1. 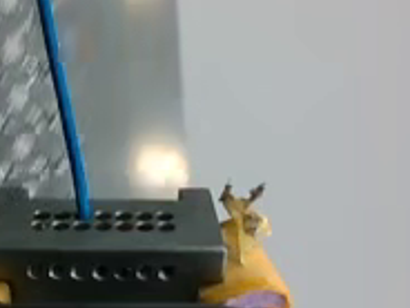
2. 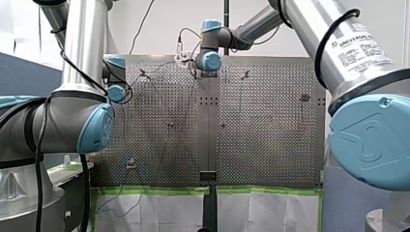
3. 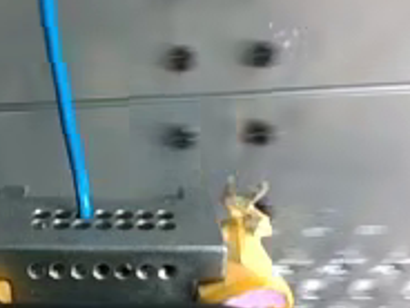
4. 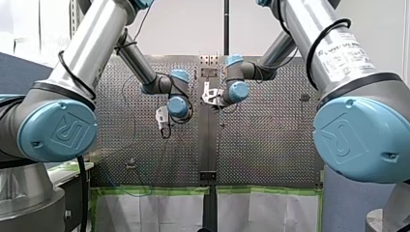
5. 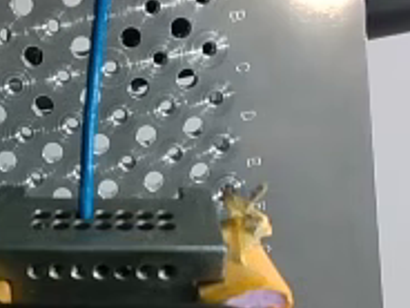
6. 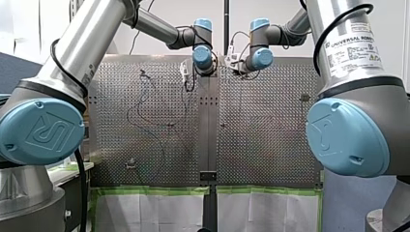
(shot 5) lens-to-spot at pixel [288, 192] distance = 32.0cm.
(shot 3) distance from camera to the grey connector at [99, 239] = 11.8cm.
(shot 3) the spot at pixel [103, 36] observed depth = 28.7cm.
